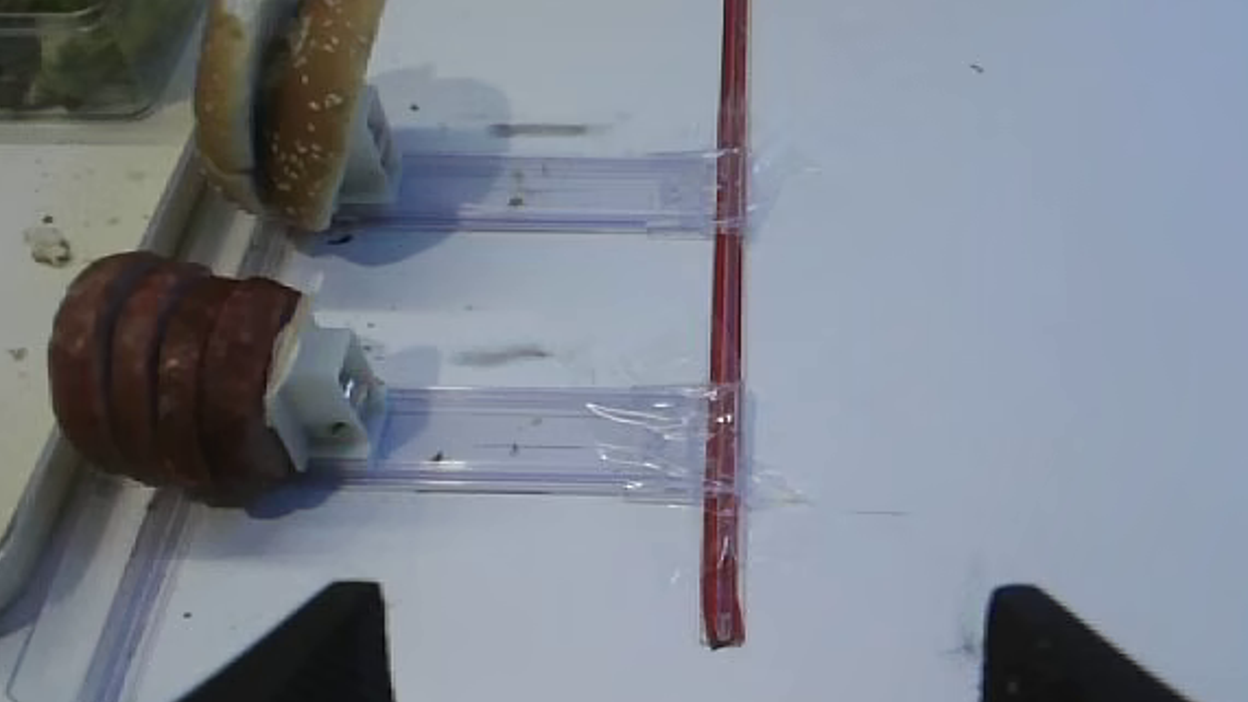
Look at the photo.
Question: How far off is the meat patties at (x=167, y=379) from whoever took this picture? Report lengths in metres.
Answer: Roughly 0.268 metres.

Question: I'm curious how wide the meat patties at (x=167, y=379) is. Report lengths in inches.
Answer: Best guess: 2.1 inches.

